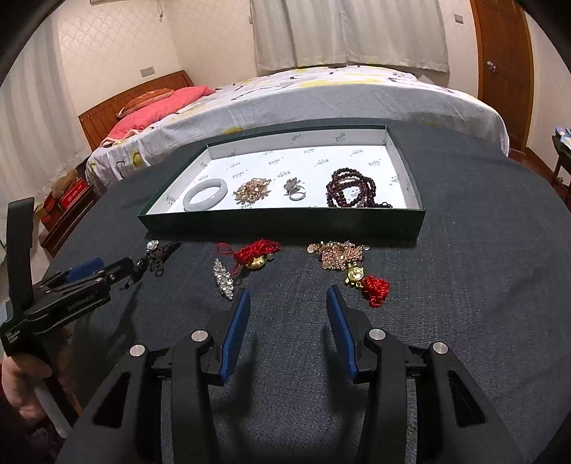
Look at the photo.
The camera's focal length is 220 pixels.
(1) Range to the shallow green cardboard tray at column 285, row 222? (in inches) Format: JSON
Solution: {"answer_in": 7.7}
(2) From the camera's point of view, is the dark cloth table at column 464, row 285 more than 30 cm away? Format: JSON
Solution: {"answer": false}
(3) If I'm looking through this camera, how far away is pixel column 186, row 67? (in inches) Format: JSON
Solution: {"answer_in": 63.1}
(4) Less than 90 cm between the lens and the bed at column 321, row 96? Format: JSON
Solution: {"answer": true}
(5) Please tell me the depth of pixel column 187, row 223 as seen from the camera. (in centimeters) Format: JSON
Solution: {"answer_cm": 22.6}
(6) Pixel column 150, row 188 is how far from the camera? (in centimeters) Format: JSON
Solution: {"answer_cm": 38.3}
